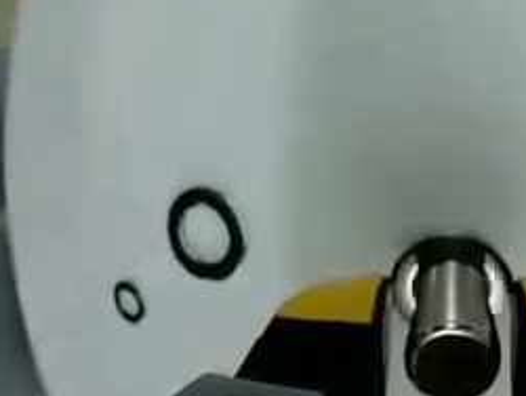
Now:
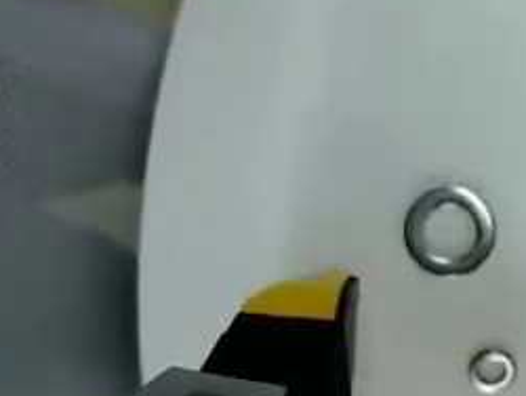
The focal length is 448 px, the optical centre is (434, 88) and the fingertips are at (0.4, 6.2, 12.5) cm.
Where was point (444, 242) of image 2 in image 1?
[204, 242]
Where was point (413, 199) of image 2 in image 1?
[174, 199]
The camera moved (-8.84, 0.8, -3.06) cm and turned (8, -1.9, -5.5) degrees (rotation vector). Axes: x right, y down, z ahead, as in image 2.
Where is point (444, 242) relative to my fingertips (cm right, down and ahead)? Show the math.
Same point in image 1: (204, 242)
Lens distortion: too large to triangulate
Depth by eye ~ 16.5 cm
Right of the camera ~ 0.4 cm
Down from the camera ~ 5.9 cm
Offset = (right, down, depth) - fingertips = (0.4, 5.9, 16.5) - (0.4, 6.2, 12.5) = (0.0, -0.3, 4.0) cm
Between the fingers? no
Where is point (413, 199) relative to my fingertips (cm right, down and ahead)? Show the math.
Same point in image 1: (174, 199)
Lens distortion: too large to triangulate
Depth by eye ~ 17.1 cm
Right of the camera = (x - centre x) * depth / focal length = (413 - 434) * 17.1 / 448 = -0.8 cm
Down from the camera = (y - centre y) * depth / focal length = (199 - 88) * 17.1 / 448 = 4.2 cm
Offset = (right, down, depth) - fingertips = (-0.8, 4.2, 17.1) - (0.4, 6.2, 12.5) = (-1.2, -2.0, 4.6) cm
Between the fingers? no
